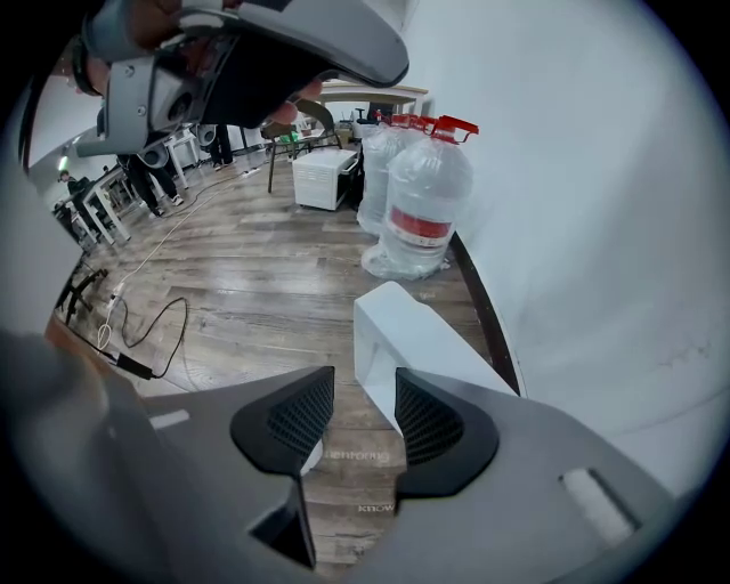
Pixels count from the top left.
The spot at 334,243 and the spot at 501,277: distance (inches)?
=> 25.8
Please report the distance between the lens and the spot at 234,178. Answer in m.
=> 1.400
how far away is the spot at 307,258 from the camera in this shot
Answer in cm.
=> 68.7
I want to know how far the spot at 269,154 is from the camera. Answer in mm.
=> 2009
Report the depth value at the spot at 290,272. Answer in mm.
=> 637
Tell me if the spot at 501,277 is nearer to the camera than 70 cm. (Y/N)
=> Y
